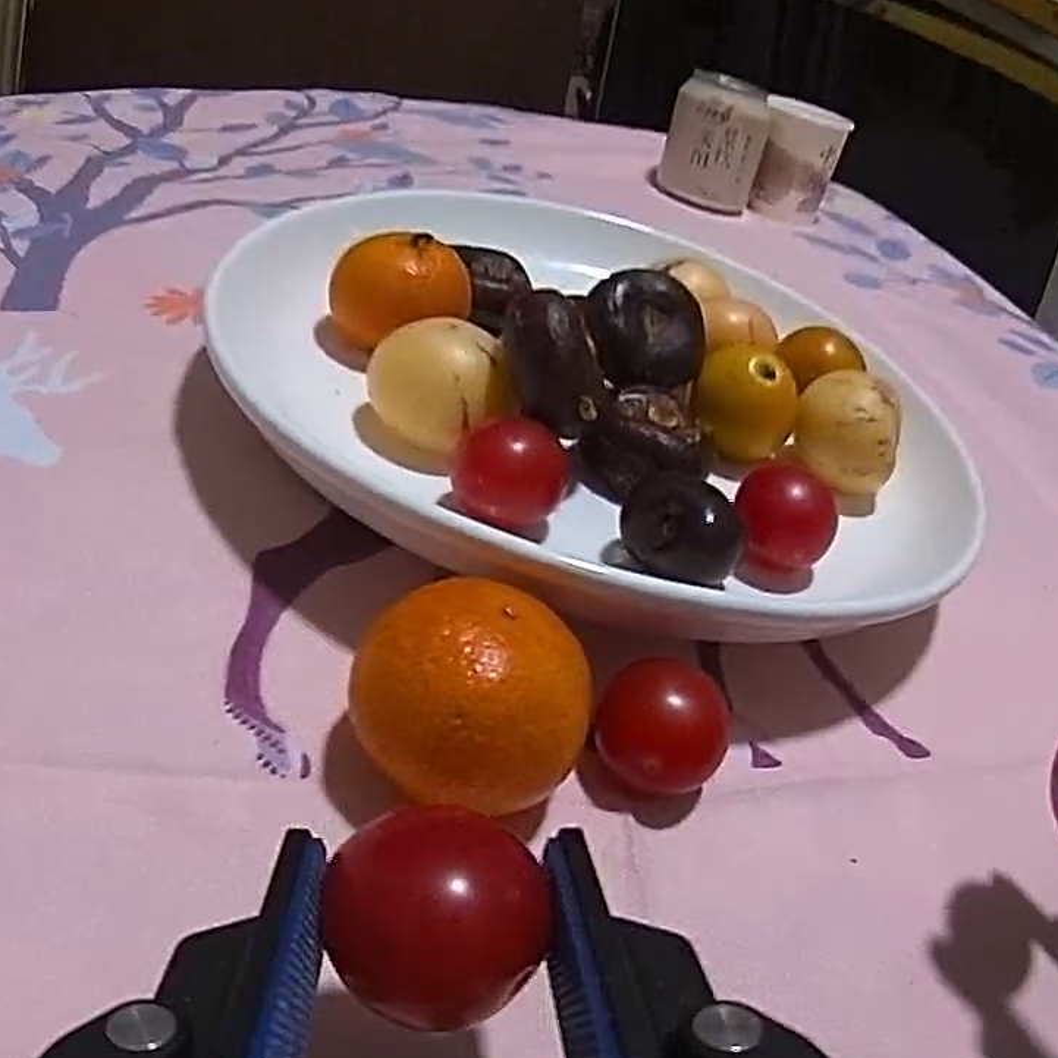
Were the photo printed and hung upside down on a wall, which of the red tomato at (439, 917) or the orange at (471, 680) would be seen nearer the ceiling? the red tomato
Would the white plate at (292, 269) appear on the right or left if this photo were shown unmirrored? left
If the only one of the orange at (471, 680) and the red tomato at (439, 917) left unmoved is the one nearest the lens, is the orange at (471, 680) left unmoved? no
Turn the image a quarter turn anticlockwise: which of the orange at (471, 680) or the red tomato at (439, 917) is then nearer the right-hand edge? the red tomato
